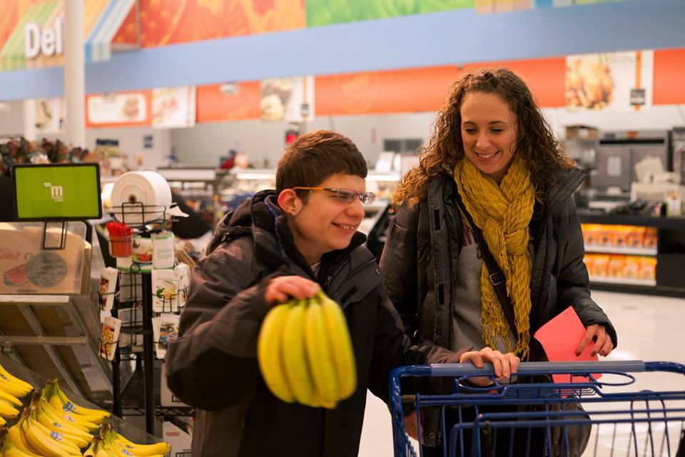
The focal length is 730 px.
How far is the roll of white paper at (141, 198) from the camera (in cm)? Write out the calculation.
Endpoints: (110, 198), (172, 198)
Actual size ≈ 26.7 cm
Apparent size = 172 - 110 = 62 px
Depth = focal length · actual size / apparent size = 730 · 26.7 / 62 = 314.4 cm
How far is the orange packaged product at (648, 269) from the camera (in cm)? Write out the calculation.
Endpoints: (649, 256), (648, 281)
Actual size ≈ 30.1 cm
Apparent size = √((649 - 648)² + (281 - 256)²) = 25 px
Depth = focal length · actual size / apparent size = 730 · 30.1 / 25 = 878.9 cm
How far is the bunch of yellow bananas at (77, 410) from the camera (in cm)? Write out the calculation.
Endpoints: (43, 387), (102, 424)
Actual size ≈ 27.1 cm
Apparent size = √((102 - 43)² + (424 - 387)²) = 70 px
Depth = focal length · actual size / apparent size = 730 · 27.1 / 70 = 282.6 cm
